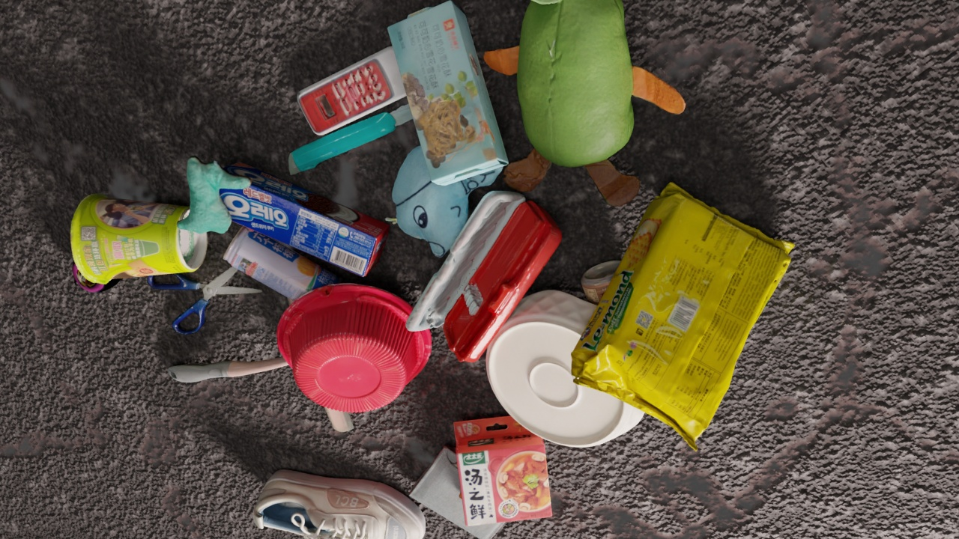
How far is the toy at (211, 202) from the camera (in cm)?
78.1
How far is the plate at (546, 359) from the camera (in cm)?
80.2
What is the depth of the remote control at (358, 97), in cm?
76.9
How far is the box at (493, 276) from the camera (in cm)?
78.0
